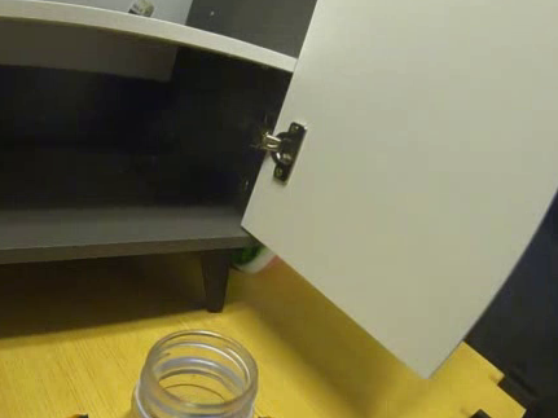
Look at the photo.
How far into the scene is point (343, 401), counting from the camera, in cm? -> Roughly 36.8 cm.
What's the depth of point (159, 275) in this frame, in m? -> Close to 0.461 m.
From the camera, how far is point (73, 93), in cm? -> Roughly 46.4 cm.
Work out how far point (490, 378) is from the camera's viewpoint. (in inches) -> The depth is 19.4 in.
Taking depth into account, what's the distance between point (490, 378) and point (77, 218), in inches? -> The distance is about 22.6 in.
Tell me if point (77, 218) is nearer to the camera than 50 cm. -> Yes
